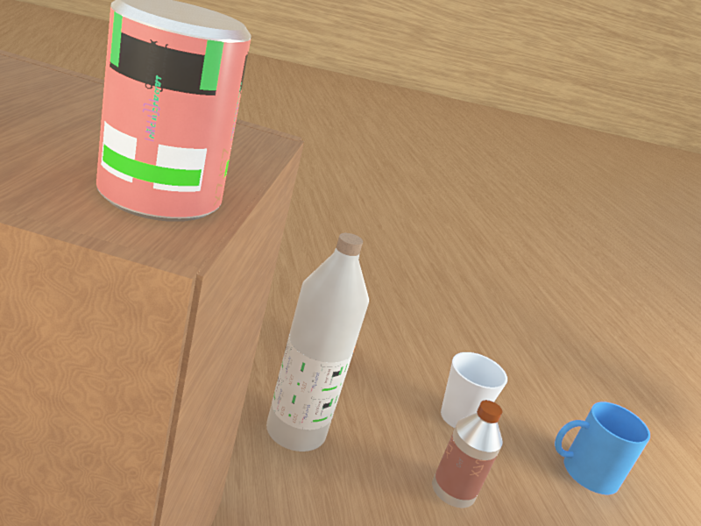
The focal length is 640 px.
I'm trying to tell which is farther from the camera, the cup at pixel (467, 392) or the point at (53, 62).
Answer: point at (53, 62)
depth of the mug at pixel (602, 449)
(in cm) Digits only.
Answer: 93.5
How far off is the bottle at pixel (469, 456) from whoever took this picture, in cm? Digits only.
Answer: 82.6
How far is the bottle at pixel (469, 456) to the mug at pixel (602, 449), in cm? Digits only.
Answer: 24.3
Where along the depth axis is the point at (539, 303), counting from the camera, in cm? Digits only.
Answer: 149.0
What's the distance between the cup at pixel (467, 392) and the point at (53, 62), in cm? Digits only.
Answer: 191.4
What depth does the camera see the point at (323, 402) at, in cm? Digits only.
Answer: 84.7
